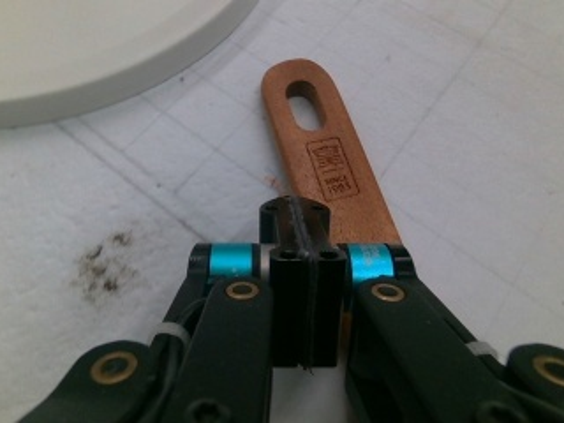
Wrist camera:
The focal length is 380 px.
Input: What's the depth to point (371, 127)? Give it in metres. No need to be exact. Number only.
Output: 0.13
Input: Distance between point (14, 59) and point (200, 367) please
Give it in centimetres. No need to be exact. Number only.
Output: 13
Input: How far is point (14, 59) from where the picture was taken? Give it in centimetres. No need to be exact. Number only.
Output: 12
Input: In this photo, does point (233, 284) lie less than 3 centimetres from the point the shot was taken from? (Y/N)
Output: N
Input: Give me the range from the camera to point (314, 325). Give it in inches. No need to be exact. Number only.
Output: 3
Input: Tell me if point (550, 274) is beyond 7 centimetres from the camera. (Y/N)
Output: Y
